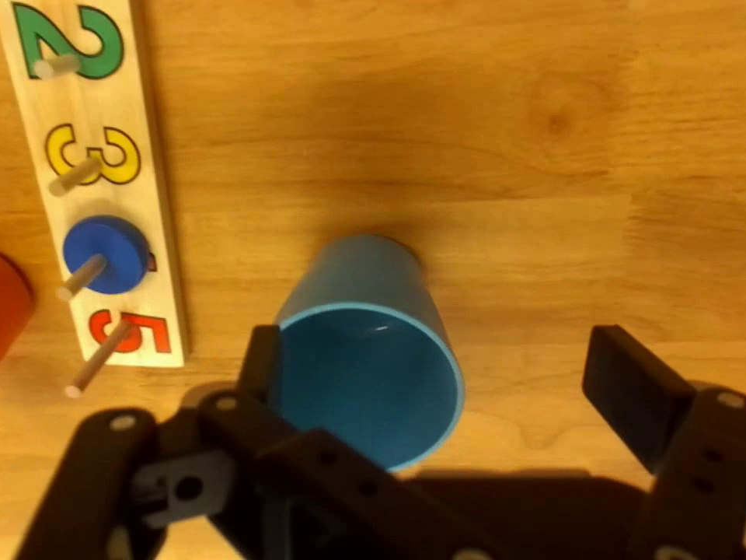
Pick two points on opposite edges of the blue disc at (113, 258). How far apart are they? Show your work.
Actual size: about 3.7 cm
Opposite edges: (76, 224), (139, 283)
Apparent size = sqrt((139 - 76)^2 + (283 - 224)^2) = 86 px
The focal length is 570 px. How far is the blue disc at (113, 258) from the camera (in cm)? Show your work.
Distance from the camera = focal length * actual size / apparent size = 570 * 3.7 / 86 = 24.5 cm
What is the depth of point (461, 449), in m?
0.33
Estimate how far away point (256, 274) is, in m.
0.28
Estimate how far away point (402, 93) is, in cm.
23.6
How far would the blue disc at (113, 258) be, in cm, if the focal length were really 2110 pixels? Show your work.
Distance from the camera = focal length * actual size / apparent size = 2110 * 3.7 / 86 = 90.8 cm
